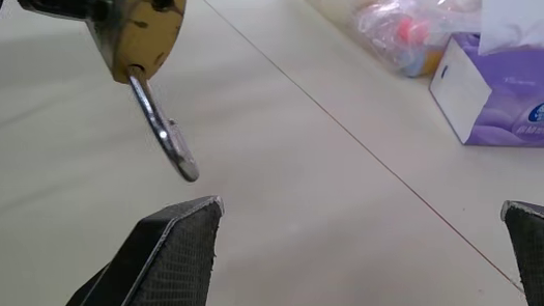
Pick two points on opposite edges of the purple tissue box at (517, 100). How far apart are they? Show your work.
Real span ~ 9.1 cm
Edge pixels: (507, 145), (529, 49)
Span in pixels = sqrt((529 - 507)**2 + (145 - 49)**2) = 98 px
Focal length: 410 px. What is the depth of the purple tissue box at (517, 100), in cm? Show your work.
Depth = focal length * real span / span in pixels = 410 * 9.1 / 98 = 38.1 cm
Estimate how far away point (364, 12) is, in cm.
48.3
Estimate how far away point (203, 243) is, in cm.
8.9
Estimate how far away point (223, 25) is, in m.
0.474
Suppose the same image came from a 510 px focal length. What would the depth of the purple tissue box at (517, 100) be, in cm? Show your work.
Depth = focal length * real span / span in pixels = 510 * 9.1 / 98 = 47.4 cm
